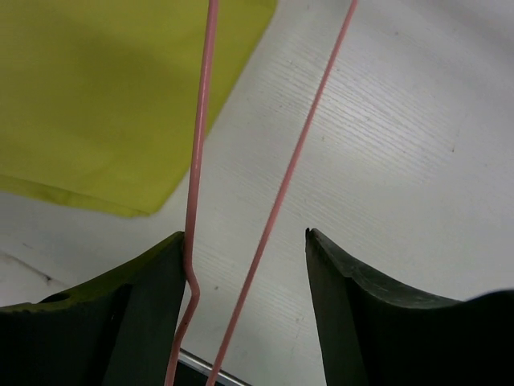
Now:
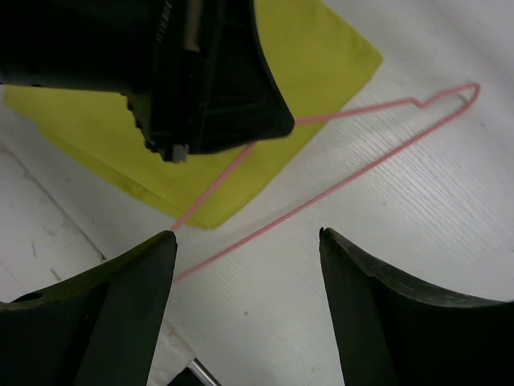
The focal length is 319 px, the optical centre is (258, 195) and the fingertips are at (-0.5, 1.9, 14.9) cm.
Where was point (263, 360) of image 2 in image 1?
[246, 328]
